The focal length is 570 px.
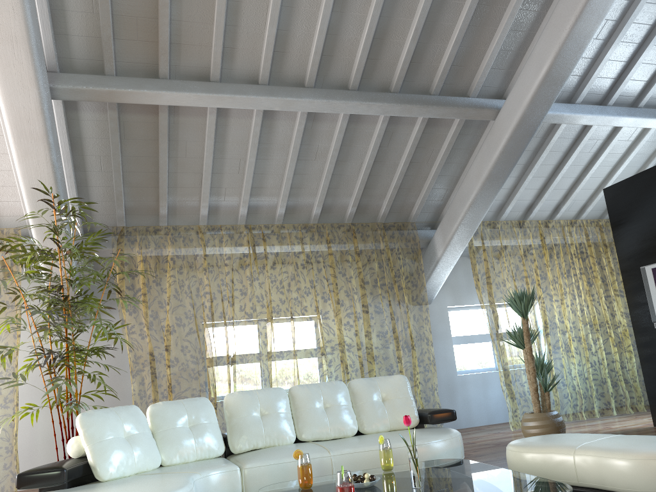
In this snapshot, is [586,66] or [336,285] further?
[336,285]

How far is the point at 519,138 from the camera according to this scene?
5.58 m

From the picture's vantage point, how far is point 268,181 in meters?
6.09

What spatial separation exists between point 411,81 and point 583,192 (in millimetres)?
3376

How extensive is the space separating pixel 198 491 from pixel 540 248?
12.3 m

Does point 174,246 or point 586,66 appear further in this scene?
point 174,246

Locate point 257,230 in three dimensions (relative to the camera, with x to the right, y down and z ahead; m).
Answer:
(-1.53, -0.34, 12.28)

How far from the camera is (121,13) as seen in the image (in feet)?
14.4

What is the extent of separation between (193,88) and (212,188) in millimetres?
1390

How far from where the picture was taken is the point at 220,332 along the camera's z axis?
1185 cm

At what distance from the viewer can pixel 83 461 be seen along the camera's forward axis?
3.27 m

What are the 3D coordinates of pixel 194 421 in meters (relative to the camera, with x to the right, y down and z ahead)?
(-0.91, 1.19, 3.86)

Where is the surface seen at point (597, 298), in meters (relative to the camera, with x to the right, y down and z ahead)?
(6.56, 1.27, 13.84)

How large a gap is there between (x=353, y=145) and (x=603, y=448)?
3.89 metres

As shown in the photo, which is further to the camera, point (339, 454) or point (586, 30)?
point (586, 30)

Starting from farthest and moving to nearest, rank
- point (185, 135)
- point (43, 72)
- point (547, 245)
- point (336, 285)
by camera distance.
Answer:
point (336, 285), point (547, 245), point (185, 135), point (43, 72)

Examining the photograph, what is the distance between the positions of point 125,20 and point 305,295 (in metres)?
8.03

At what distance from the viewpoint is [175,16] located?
14.7 feet

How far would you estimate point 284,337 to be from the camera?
11568 mm

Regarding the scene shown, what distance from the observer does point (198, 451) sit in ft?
12.3

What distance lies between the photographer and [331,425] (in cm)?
412

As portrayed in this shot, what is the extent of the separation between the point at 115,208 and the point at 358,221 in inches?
110

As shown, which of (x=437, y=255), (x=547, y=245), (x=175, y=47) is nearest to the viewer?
(x=175, y=47)
